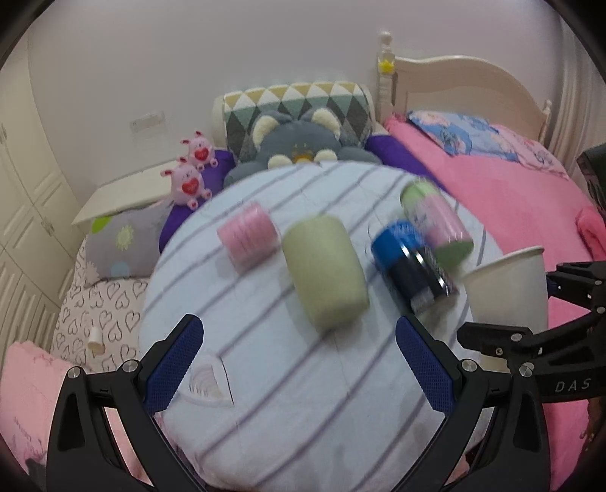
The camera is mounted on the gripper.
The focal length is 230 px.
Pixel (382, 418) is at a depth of 0.166 m.
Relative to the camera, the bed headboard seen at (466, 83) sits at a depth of 0.831 m.
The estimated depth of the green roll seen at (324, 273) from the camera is 0.216 m.
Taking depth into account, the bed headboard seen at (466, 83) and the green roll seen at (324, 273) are 1.507 m apart.
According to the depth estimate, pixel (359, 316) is 0.243 m from the camera.
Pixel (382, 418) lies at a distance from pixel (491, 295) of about 0.147 m.
